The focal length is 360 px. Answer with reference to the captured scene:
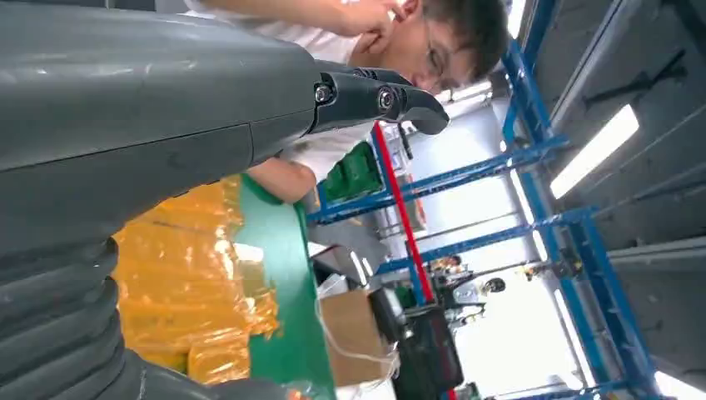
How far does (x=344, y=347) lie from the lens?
763 millimetres

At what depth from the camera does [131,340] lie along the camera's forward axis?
358 millimetres

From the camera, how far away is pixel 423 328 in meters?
1.458

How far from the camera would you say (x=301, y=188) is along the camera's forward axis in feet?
2.511

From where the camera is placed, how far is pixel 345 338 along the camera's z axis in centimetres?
76.7

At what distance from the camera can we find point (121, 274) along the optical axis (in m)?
0.367

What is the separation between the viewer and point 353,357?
752 millimetres
